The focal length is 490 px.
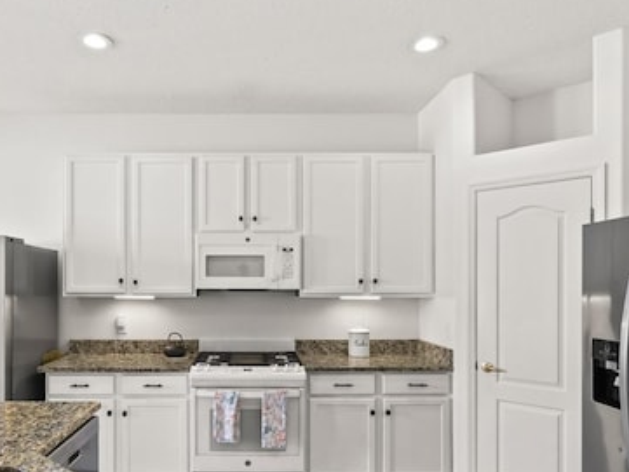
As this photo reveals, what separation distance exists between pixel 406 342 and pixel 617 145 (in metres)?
1.84

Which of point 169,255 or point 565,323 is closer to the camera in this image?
point 565,323

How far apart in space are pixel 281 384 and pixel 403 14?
2154 mm

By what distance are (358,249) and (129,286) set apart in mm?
1659

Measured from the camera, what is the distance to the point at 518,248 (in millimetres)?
3074

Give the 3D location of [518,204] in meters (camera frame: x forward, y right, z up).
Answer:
(3.10, 1.18, 0.16)

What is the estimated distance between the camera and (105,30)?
2.59 metres

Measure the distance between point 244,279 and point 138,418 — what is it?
119 cm

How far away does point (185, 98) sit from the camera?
3.53 meters

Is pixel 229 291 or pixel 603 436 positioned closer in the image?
pixel 603 436

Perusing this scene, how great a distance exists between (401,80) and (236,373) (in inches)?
86.2

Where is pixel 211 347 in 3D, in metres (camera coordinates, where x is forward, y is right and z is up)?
(3.68, -0.81, -0.87)

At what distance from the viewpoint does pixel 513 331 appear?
3.03 meters

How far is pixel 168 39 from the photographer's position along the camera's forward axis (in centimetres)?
272

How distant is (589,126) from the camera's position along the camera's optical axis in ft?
11.4

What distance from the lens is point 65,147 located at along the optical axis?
3716 mm

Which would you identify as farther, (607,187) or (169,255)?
(169,255)

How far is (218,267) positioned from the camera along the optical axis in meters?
3.45

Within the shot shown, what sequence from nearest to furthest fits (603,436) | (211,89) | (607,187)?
(603,436) < (607,187) < (211,89)

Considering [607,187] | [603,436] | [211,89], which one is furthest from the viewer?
[211,89]

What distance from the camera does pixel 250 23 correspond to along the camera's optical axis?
2.60 m

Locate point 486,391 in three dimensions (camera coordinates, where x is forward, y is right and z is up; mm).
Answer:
(3085, 1047, -971)

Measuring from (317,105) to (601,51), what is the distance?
67.6 inches
